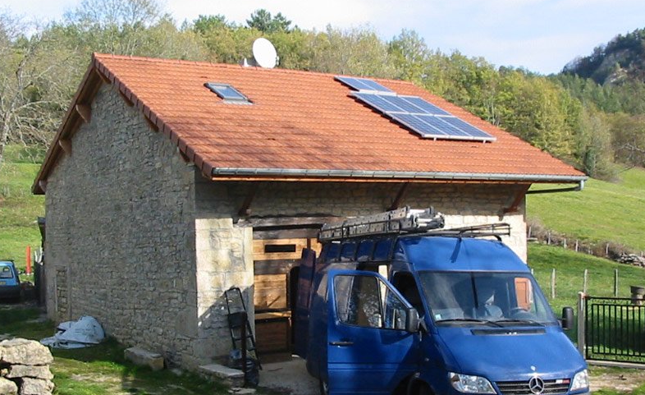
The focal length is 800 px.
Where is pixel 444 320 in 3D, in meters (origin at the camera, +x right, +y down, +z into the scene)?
(1.36, 1.37, 8.84)

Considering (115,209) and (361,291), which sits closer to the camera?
(361,291)

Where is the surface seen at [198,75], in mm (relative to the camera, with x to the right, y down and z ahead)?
(-2572, -2530, 16759)

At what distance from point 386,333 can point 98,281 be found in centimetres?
991

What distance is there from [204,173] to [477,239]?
4.28m

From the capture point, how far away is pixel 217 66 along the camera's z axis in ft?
58.5

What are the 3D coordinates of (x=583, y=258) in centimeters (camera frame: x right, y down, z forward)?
(1112, 259, 3383)

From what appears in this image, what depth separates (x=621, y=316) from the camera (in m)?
14.3

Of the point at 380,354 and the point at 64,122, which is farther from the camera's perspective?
the point at 64,122

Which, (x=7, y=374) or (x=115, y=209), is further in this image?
(x=115, y=209)

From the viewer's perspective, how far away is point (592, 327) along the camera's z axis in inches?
581

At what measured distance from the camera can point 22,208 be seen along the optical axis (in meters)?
42.2

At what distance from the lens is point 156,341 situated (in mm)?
14406

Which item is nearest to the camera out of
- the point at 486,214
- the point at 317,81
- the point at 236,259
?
the point at 236,259

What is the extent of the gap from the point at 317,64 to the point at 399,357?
167ft

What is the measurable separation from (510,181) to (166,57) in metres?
35.9

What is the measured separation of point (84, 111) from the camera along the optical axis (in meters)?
17.3

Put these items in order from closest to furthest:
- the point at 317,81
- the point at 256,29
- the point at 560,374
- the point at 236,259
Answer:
the point at 560,374
the point at 236,259
the point at 317,81
the point at 256,29

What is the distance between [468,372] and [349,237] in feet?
13.0

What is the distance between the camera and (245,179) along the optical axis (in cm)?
1222

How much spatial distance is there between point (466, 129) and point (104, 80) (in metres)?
7.54

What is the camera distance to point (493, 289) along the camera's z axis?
9.32 m

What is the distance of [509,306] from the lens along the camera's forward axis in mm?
9215
